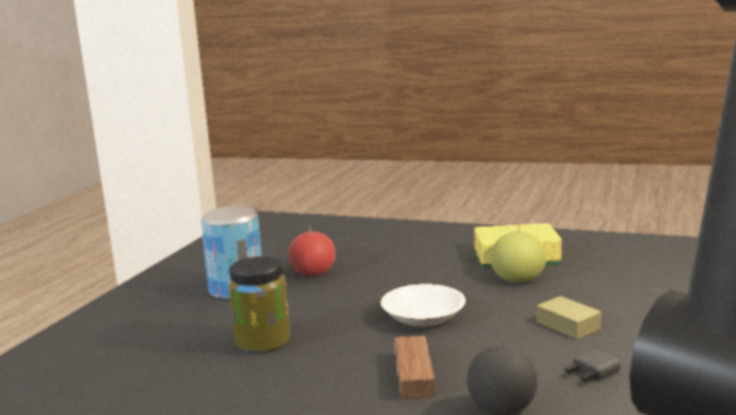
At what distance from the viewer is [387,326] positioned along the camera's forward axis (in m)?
0.956

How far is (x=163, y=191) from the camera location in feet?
7.748

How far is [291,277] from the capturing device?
1.130 m

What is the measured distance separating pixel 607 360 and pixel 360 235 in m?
0.559

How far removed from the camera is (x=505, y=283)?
106.8 cm

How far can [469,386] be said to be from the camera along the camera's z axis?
2.436ft

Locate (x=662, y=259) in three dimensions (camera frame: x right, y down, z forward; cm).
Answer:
(41.7, 7.4, 112.0)

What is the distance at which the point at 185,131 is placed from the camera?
7.473 feet

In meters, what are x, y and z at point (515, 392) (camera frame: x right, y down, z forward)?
(0.134, 0.167, 0.717)

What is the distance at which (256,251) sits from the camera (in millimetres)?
1061

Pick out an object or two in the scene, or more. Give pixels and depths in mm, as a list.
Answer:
- jar (259, 305): 884 mm
- block (413, 367): 807 mm
- plug (594, 366): 803 mm
- can (227, 243): 1035 mm

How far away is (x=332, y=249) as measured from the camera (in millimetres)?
1117
